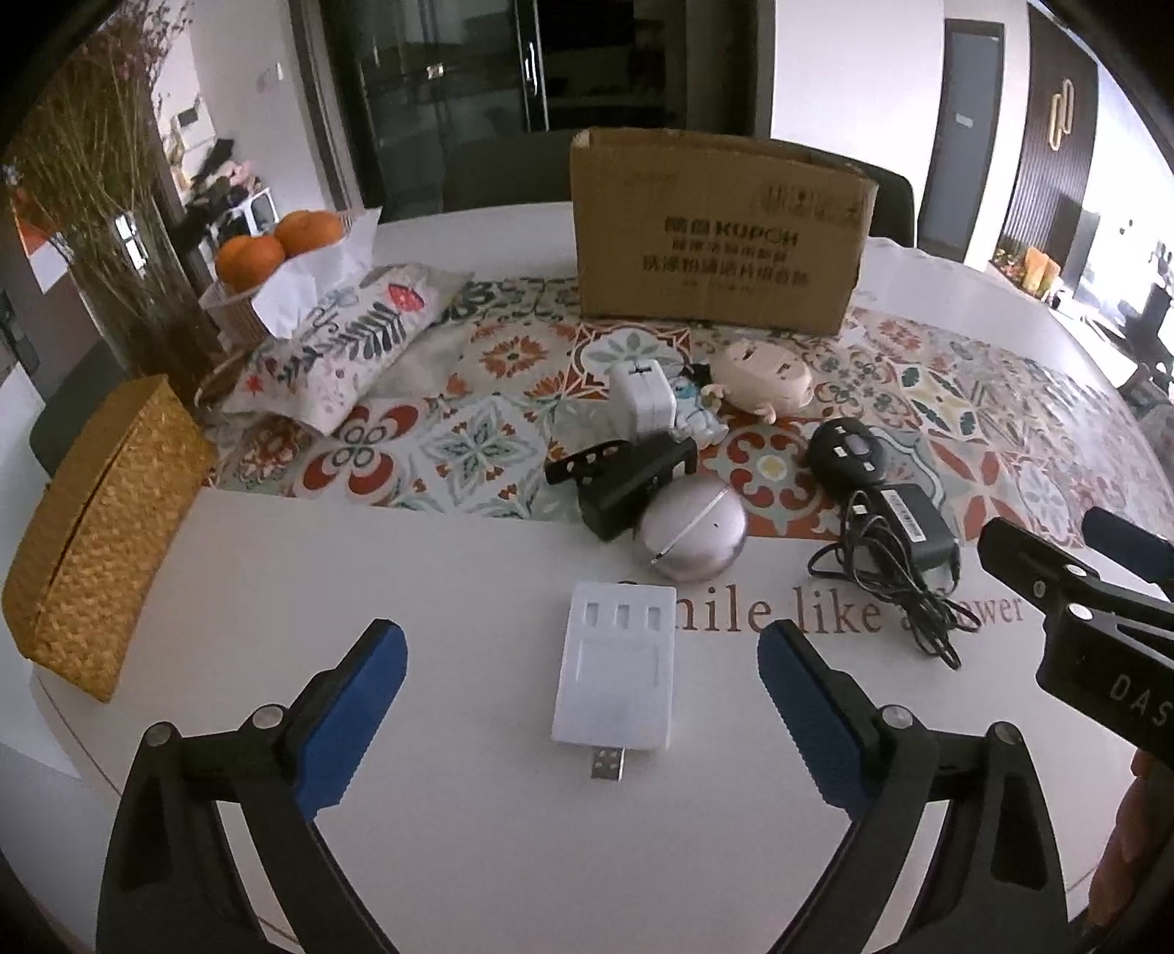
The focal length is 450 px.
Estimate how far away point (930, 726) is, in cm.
15.7
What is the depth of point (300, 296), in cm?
27.8
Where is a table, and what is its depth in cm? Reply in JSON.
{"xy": [455, 808], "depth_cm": 16.0}
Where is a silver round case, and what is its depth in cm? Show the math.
Location: (691, 534)
Endpoints: (657, 492), (730, 564)
Size in pixels = √((730 - 657)² + (564 - 492)²) = 103 px
Real size ≈ 5.0 cm
Distance from the camera = focal length × real size / size in pixels = 450 × 5.0 / 103 = 21.8 cm
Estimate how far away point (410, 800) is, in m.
0.161
